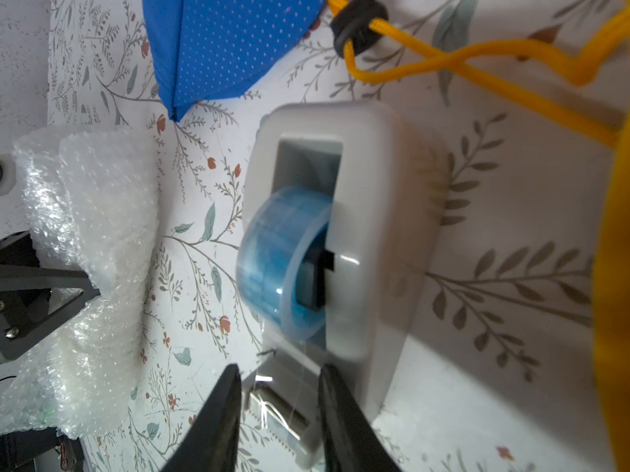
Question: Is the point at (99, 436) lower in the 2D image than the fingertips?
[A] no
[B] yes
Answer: B

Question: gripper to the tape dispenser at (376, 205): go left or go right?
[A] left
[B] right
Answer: B

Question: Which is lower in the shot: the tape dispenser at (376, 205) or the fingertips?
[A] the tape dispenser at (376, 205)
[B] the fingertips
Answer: B

